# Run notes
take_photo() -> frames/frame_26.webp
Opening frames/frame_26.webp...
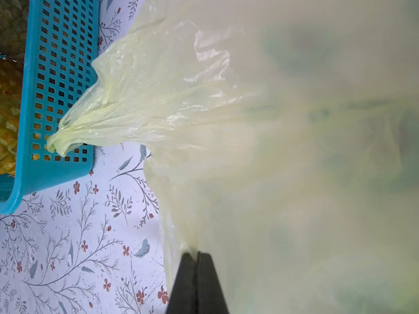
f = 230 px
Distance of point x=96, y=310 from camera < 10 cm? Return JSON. {"estimate": false}
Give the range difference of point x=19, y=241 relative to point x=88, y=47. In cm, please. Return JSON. {"estimate_cm": 10.7}
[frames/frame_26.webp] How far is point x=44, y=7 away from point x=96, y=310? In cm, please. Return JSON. {"estimate_cm": 35.1}
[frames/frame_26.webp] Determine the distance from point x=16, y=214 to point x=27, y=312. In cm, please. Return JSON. {"estimate_cm": 15.7}
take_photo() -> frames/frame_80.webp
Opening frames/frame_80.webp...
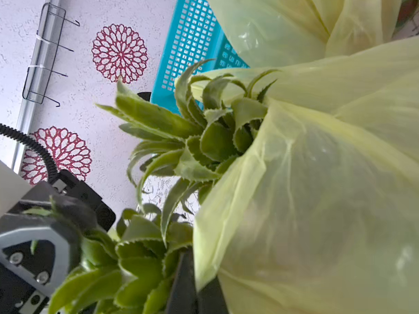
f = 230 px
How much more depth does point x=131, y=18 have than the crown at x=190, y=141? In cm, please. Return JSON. {"estimate_cm": 56.5}
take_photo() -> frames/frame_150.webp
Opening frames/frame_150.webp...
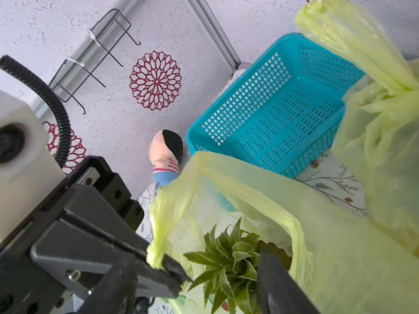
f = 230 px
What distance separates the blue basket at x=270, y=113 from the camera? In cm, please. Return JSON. {"estimate_cm": 60.0}
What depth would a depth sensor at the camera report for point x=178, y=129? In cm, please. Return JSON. {"estimate_cm": 80.5}
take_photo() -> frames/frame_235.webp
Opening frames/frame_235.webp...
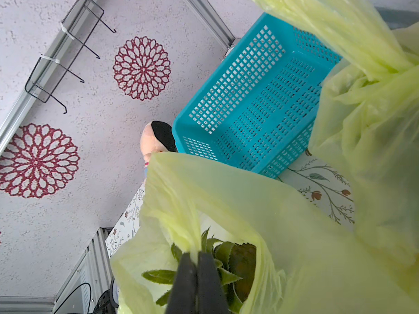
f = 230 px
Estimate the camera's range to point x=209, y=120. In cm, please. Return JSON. {"estimate_cm": 56.5}
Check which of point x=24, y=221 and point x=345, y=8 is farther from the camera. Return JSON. {"estimate": "point x=24, y=221"}
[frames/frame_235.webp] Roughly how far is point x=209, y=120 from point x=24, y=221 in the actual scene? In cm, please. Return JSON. {"estimate_cm": 59.9}
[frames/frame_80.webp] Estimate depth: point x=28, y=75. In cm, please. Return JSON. {"estimate_cm": 58.0}
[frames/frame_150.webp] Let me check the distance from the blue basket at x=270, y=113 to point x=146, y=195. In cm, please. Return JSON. {"estimate_cm": 44.0}
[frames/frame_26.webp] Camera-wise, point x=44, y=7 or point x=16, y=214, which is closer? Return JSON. {"estimate": "point x=44, y=7"}
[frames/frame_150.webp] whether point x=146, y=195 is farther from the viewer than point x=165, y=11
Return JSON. {"estimate": true}
